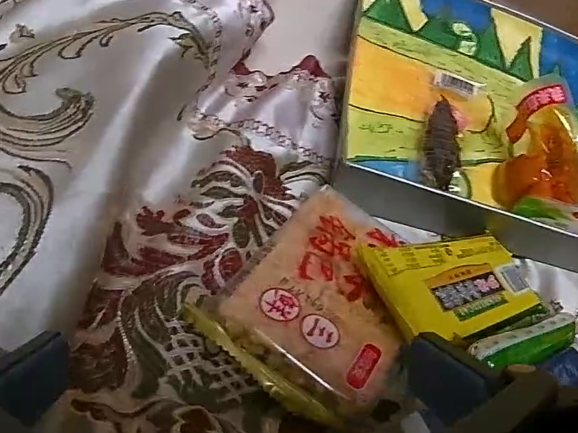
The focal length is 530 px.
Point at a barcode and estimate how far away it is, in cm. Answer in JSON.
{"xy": [451, 82], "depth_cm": 36.9}
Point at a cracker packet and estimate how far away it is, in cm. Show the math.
Pixel: (301, 317)
Edge pixels: (263, 252), (395, 370)
Size in the image = sqrt((395 - 263)**2 + (370 - 252)**2) = 177 px
Real size ~ 7.2 cm
Distance = focal length * real size / size in the image = 530 * 7.2 / 177 = 21.6 cm
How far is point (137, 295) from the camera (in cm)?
20.3
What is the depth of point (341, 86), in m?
0.348
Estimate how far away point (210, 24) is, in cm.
28.1
